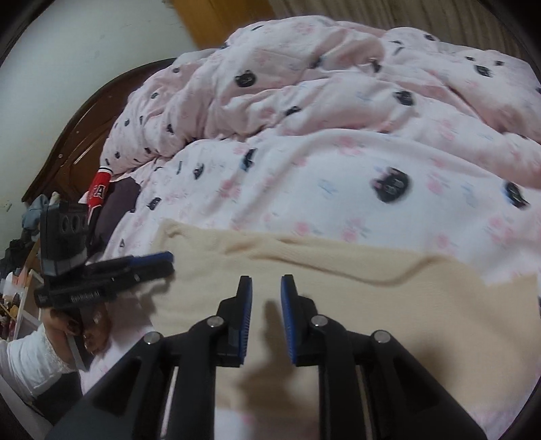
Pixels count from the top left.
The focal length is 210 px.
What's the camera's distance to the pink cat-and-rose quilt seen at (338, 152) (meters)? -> 0.182 m
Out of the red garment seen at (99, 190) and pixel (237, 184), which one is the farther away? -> the red garment seen at (99, 190)
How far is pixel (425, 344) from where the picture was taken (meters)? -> 0.083 m
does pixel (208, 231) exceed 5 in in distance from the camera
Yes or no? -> yes
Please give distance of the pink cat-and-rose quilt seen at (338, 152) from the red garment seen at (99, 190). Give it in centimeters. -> 50.9 cm
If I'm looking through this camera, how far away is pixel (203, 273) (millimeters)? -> 192 mm
